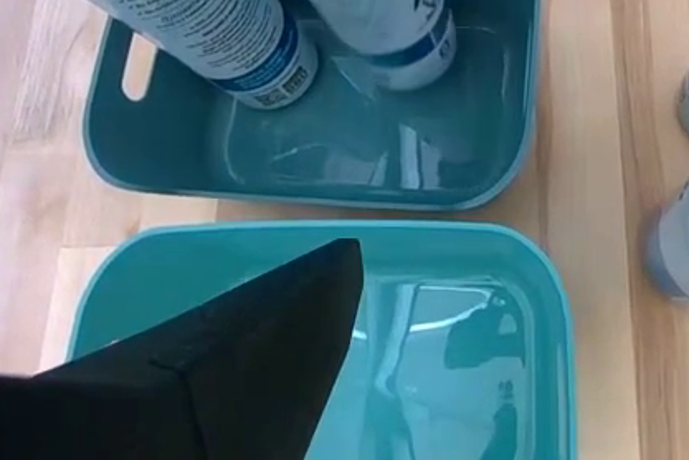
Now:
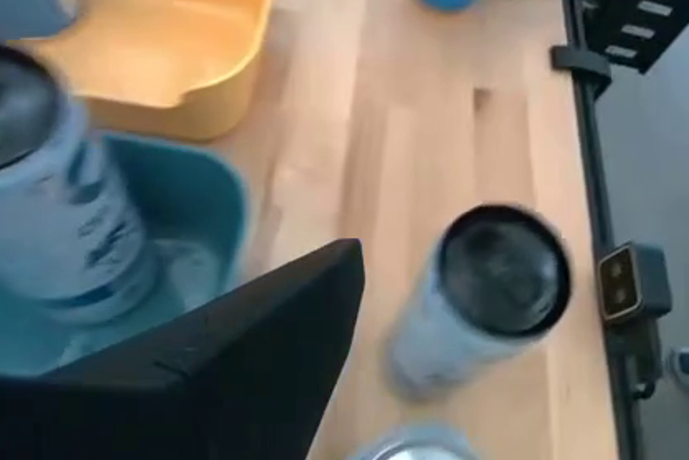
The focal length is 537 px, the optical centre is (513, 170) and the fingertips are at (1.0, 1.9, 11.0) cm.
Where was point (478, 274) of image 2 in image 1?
out of view
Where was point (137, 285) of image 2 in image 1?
[448, 43]
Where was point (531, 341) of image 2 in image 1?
out of view
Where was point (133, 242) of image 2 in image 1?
out of view
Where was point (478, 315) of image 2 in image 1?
out of view
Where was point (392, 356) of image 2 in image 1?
out of view
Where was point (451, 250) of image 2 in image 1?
out of view
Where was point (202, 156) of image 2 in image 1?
out of view
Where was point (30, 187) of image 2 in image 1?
out of view
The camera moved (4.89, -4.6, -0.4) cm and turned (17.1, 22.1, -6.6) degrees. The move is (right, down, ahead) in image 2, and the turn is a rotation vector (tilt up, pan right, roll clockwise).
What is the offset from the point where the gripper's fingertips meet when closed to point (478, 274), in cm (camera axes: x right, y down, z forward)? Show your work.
In image 1: out of view, so can't triangulate
Depth ≈ 19.9 cm
Right of the camera = (x - centre x) · depth / focal length = (478 - 513) · 19.9 / 537 = -1.3 cm
Down from the camera = (y - centre y) · depth / focal length = (274 - 170) · 19.9 / 537 = 3.9 cm
Offset = (right, down, depth) - fingertips = (-1.3, 3.9, 19.9) - (1.0, 1.9, 11.0) = (-2.3, 2.0, 8.9) cm
Between the fingers? no
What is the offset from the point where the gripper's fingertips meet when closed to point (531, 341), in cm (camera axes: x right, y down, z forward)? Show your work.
In image 1: out of view, so can't triangulate
Depth ≈ 19.5 cm
Right of the camera = (x - centre x) · depth / focal length = (531 - 513) · 19.5 / 537 = 0.7 cm
Down from the camera = (y - centre y) · depth / focal length = (341 - 170) · 19.5 / 537 = 6.2 cm
Offset = (right, down, depth) - fingertips = (0.7, 6.2, 19.5) - (1.0, 1.9, 11.0) = (-0.3, 4.3, 8.5) cm
Between the fingers? no
